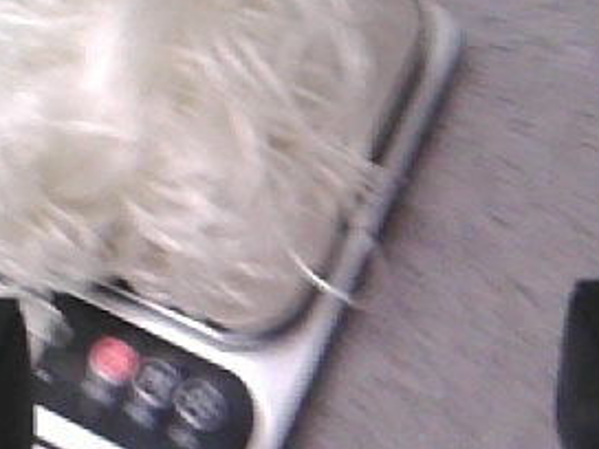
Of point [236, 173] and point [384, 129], point [384, 129] is lower.
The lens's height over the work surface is 32.9 cm.
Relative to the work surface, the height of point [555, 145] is 0.0 cm.
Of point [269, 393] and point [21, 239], point [269, 393] is lower.
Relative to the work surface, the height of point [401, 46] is 3.7 cm.
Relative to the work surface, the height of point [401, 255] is 0.0 cm.
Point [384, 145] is 2.3 cm above the work surface.
